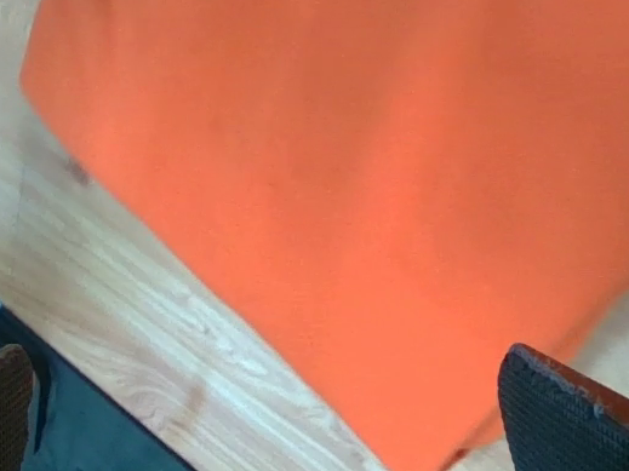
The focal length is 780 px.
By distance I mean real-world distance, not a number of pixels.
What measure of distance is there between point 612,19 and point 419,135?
0.196 feet

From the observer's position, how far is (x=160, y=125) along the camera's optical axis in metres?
0.283

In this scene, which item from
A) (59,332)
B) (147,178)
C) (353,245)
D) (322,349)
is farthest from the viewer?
(59,332)

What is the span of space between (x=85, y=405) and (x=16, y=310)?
7.1 centimetres

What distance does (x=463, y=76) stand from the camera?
20.6 cm

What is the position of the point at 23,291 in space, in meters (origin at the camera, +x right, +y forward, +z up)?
(-0.164, 0.430, -0.031)

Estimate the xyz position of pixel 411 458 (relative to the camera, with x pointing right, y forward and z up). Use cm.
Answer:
(3.2, 26.3, -7.5)

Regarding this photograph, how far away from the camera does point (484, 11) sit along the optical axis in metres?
0.197

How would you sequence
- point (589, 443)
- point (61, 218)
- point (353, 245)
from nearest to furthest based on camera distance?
point (589, 443)
point (353, 245)
point (61, 218)

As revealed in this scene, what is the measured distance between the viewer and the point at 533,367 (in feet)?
0.429

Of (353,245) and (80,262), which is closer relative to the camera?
(353,245)

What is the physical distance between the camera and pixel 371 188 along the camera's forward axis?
236mm

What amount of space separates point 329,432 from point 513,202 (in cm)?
15.3

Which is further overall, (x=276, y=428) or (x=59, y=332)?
(x=59, y=332)

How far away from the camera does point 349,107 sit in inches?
9.20

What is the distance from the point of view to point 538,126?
198mm

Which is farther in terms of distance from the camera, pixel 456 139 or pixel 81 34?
pixel 81 34

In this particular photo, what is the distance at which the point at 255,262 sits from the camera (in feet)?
0.909

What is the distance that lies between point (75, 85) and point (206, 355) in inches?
5.21

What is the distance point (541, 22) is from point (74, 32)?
0.179 metres

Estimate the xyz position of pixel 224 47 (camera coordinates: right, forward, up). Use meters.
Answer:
(-0.030, 0.256, 0.061)

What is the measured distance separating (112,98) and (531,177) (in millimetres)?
164

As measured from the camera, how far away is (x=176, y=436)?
1.268 feet
